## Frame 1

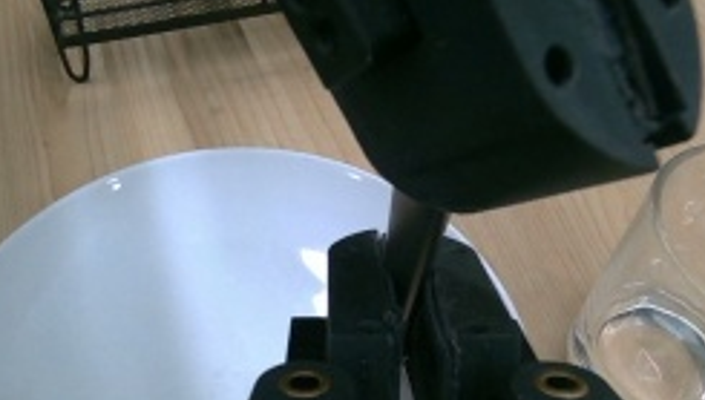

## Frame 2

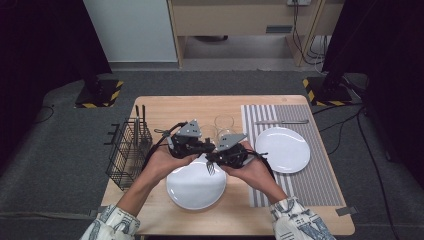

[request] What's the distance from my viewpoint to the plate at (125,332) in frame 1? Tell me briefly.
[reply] It's 22.2 cm away.
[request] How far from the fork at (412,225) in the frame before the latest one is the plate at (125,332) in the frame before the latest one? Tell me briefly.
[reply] roughly 17.1 cm
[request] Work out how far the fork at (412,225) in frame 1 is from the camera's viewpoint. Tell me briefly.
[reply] Around 8.4 cm.
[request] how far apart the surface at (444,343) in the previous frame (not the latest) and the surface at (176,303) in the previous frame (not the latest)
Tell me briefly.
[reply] About 17.2 cm apart.
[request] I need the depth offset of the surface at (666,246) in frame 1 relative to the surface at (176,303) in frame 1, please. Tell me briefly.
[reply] Just about -6.3 cm.
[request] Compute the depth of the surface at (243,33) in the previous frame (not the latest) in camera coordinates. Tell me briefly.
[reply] The depth is 35.5 cm.
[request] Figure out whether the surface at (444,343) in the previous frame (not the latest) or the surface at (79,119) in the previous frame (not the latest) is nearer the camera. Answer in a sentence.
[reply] The surface at (444,343) in the previous frame (not the latest) sits closer.
